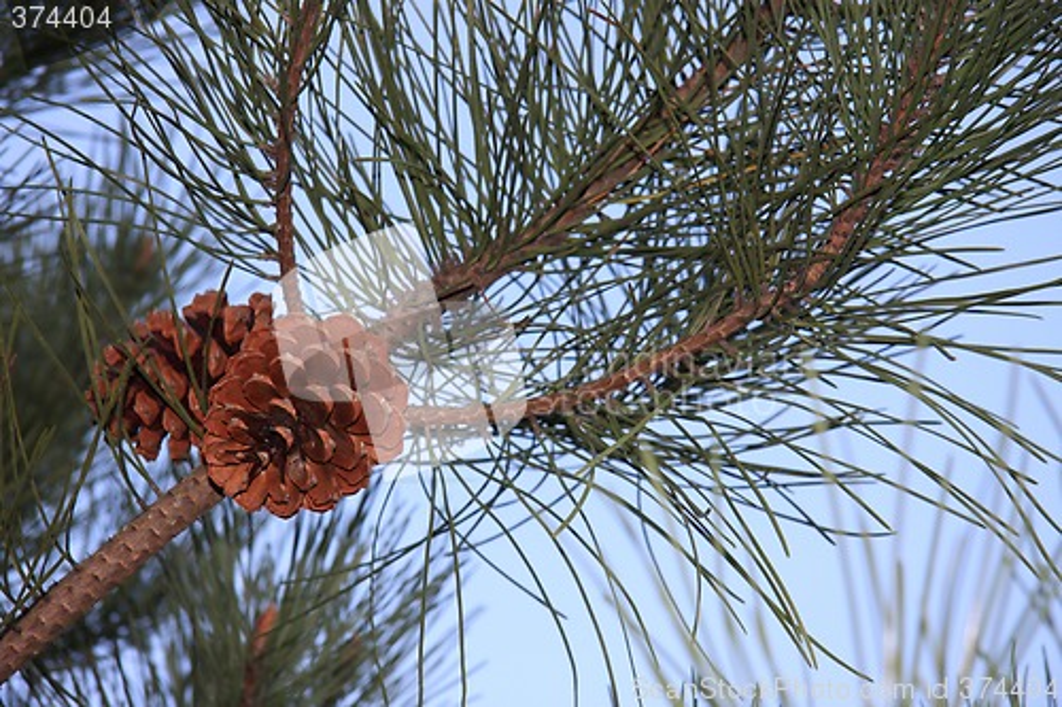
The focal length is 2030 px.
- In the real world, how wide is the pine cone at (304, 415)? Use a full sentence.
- Edge to edge, the pine cone at (304, 415) spans 6.7cm.
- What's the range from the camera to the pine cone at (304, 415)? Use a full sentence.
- The pine cone at (304, 415) appears at a camera distance of 62.4cm.
